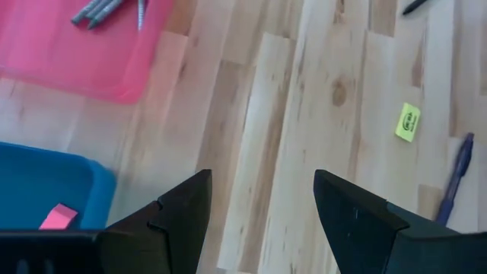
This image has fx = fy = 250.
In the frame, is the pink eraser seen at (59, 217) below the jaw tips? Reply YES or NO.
YES
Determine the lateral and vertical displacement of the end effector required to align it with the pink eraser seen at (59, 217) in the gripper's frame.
left 19.3 cm / down 9.8 cm
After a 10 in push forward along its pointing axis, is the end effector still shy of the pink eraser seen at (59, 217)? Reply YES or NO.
NO
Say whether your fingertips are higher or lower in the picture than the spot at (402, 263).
higher
